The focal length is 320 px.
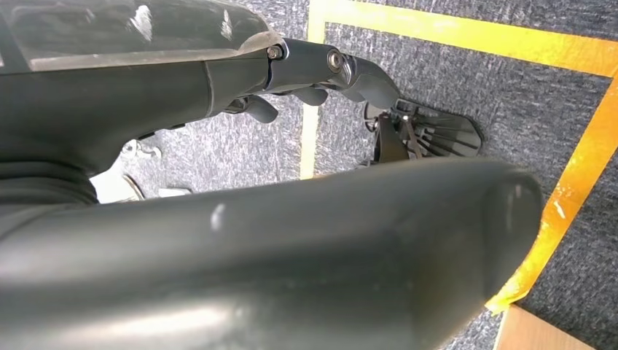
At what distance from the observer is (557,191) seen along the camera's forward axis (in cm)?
32.5

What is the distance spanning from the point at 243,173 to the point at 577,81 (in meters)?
0.508

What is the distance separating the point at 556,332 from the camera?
14.72 inches

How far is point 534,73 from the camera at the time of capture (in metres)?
0.302

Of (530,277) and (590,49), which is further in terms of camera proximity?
(530,277)

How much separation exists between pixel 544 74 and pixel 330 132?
26.4 centimetres

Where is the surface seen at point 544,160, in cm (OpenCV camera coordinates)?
(24.4, -1.7, 32.3)

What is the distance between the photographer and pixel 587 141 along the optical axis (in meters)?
0.296

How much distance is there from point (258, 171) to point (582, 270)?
1.573 feet

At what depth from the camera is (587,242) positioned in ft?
1.080

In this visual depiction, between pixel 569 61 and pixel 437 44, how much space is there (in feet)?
0.396

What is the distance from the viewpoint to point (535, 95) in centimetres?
30.8

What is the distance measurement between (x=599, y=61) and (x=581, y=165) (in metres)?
0.096

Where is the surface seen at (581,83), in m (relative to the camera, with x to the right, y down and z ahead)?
(0.246, -0.085, 0.283)

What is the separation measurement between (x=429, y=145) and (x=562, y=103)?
5.15 inches

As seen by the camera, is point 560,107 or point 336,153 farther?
point 336,153

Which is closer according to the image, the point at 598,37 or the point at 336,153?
the point at 598,37

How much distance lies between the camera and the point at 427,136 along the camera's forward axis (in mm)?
377

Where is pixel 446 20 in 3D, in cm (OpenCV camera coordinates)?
(14.5, -16.7, 33.1)

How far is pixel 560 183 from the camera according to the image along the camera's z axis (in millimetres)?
322

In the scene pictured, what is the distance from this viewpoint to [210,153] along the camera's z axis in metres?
0.655
